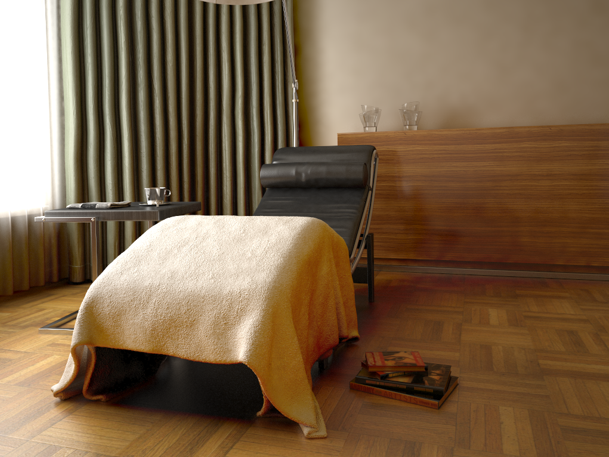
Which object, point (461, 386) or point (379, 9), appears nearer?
point (461, 386)

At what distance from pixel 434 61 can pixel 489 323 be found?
2029mm

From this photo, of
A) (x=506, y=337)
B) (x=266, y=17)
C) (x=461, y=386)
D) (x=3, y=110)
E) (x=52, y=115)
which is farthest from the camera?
(x=266, y=17)

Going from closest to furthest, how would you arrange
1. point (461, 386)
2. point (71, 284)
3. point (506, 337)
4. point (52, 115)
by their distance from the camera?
1. point (461, 386)
2. point (506, 337)
3. point (52, 115)
4. point (71, 284)

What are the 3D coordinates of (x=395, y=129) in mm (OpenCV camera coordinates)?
(649, -706, 3724)

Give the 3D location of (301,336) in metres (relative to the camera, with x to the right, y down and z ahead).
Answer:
(-0.01, 0.32, 1.58)

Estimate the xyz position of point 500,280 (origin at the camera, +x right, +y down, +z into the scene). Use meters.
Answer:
(1.14, 0.30, 3.10)

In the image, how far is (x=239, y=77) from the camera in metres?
3.51

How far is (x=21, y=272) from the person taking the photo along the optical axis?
2893 mm

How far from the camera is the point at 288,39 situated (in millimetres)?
3012

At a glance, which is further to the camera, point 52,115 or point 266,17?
point 266,17

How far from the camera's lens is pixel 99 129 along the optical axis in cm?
318

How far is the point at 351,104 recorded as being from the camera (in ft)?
12.5

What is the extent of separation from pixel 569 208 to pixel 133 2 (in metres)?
2.89

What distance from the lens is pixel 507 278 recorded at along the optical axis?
10.3 feet

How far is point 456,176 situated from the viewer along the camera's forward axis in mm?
3216

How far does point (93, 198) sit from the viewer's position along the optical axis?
317 cm

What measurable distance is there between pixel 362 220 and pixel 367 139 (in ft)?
3.15

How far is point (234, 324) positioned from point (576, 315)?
1718 mm

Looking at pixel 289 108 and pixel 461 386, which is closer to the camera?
pixel 461 386

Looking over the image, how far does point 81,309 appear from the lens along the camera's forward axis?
154 cm

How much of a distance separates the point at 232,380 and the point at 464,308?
127 cm

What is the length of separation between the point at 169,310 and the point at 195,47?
7.86 feet
